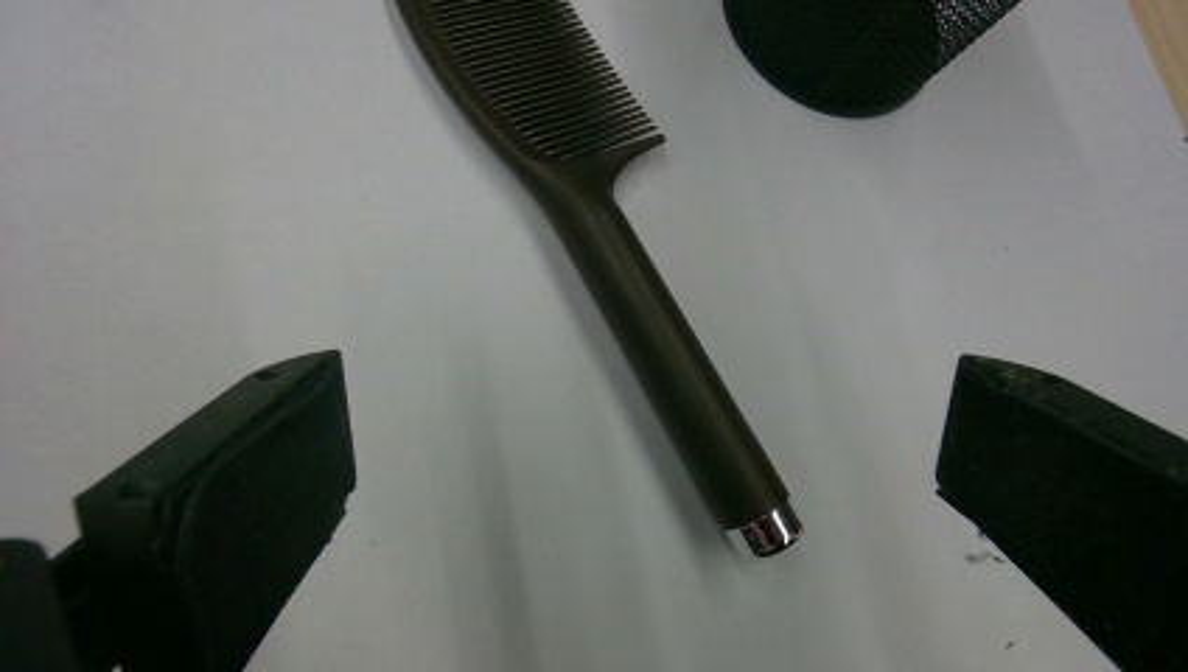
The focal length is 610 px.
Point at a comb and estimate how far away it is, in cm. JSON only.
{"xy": [522, 68], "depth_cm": 17.9}
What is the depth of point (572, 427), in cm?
16.1
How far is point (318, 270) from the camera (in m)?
0.157
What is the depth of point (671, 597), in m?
0.155
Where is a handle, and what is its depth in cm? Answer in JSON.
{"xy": [727, 463], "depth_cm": 14.7}
